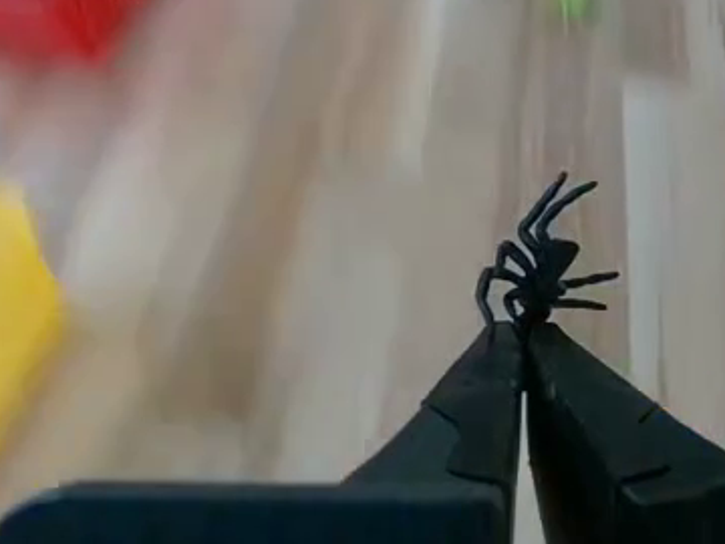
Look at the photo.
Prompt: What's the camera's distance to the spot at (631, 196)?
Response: 25.7cm

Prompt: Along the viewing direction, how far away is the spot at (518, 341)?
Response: 9.4cm

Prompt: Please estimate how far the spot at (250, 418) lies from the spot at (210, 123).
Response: 14.0cm

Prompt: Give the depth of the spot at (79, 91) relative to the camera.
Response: 32.9cm

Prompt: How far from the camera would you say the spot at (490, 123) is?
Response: 28.5cm

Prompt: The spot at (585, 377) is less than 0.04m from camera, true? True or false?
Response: false

